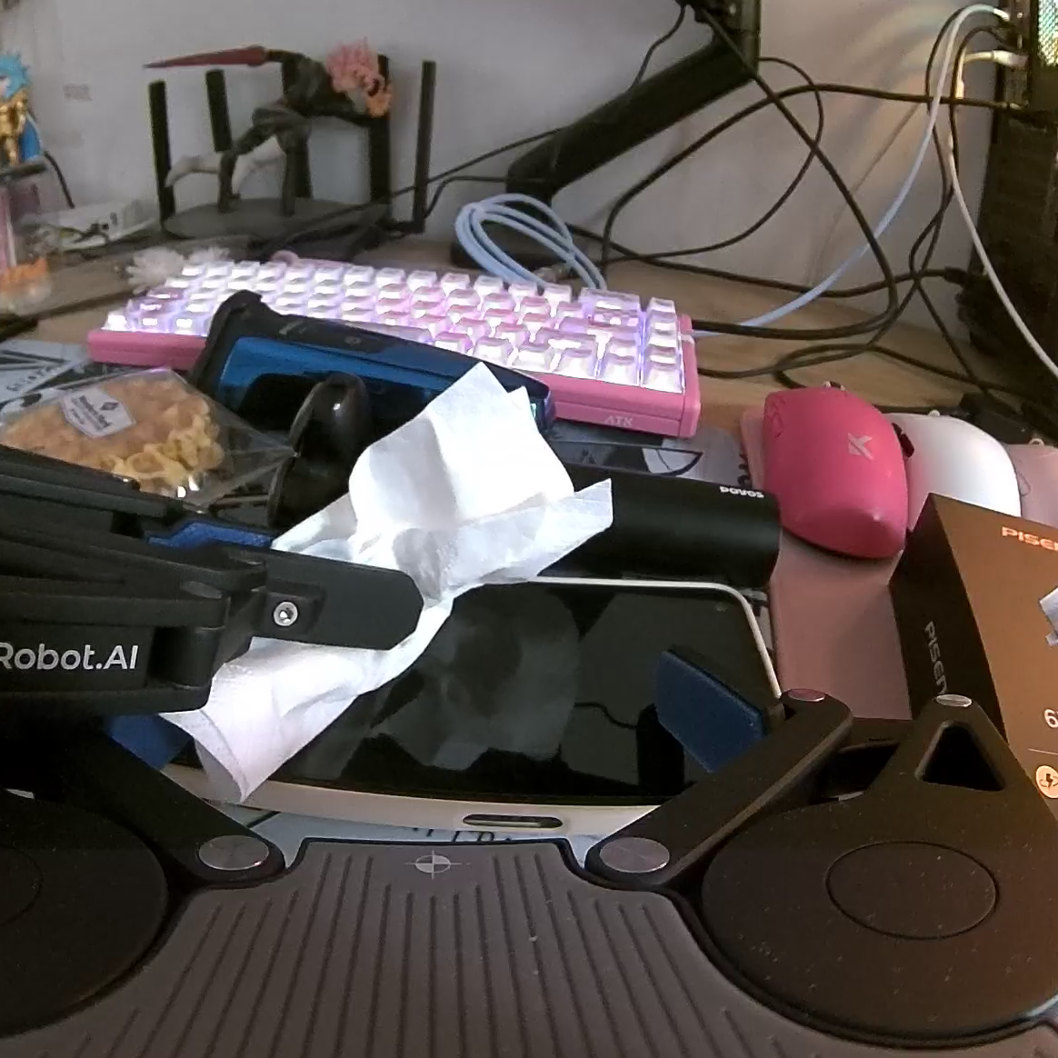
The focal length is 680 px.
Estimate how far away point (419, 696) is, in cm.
15.7
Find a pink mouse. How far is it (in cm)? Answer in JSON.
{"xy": [833, 472], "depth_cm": 21.3}
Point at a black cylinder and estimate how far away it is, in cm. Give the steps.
Pixel: (678, 523)
Opposite edges: (663, 578), (676, 478)
Apparent size = sqrt((676 - 663)^2 + (578 - 478)^2) = 101 px
True size ≈ 3.0 cm
Distance from the camera = focal length * true size / apparent size = 680 * 3.0 / 101 = 20.2 cm
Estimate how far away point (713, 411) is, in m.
0.317
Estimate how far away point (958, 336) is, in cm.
43.9
